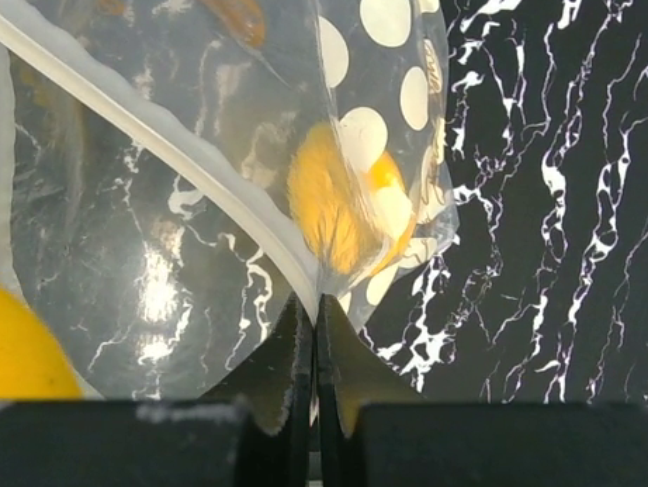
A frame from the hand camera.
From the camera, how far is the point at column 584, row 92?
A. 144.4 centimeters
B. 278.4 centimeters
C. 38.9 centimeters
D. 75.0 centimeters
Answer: C
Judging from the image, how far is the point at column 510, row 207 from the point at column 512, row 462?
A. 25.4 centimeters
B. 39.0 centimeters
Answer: B
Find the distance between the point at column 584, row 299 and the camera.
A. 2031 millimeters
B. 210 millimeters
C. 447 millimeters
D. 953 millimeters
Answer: C
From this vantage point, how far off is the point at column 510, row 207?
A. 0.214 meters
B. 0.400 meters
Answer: B
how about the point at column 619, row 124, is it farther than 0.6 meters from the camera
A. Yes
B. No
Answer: B
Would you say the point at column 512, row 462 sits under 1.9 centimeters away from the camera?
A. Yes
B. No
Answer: B
